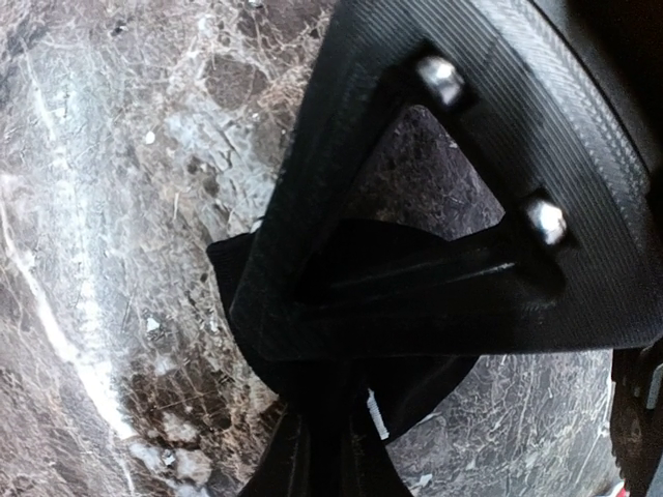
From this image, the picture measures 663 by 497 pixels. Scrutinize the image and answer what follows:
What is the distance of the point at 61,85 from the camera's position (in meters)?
0.070

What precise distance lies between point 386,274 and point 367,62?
43 millimetres

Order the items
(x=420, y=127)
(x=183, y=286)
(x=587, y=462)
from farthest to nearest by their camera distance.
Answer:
(x=587, y=462) > (x=420, y=127) > (x=183, y=286)

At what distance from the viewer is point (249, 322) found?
0.239ft

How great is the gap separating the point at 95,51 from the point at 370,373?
11.7 centimetres

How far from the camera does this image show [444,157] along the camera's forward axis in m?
0.109

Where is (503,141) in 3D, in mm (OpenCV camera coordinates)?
(21, -12, 35)

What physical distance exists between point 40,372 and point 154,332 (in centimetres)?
3.7

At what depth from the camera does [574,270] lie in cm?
3.7

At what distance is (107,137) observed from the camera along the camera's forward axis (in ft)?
0.249

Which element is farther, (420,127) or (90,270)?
(420,127)

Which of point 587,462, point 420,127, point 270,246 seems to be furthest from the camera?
point 587,462

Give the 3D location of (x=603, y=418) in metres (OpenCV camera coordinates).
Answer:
(0.194, 0.117, 0.171)

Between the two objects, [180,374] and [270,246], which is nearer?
[270,246]

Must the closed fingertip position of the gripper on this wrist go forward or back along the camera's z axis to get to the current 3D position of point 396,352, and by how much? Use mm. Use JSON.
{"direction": "back", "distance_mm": 34}

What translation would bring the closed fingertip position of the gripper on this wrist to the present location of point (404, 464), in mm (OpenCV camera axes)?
(30, 27, 18)

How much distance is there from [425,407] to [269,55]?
121mm

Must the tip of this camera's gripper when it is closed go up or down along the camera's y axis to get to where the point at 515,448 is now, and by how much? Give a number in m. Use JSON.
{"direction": "down", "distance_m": 0.044}

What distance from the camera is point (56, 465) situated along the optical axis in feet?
0.237

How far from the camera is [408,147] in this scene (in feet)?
0.342

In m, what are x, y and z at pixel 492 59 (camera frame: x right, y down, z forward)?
(0.018, -0.020, 0.031)

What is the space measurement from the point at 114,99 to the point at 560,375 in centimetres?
21.2

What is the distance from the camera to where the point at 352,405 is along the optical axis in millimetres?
87

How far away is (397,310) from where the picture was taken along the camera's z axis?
0.188 feet

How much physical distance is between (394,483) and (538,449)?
141 mm

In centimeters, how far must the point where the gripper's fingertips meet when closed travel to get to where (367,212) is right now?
6.4
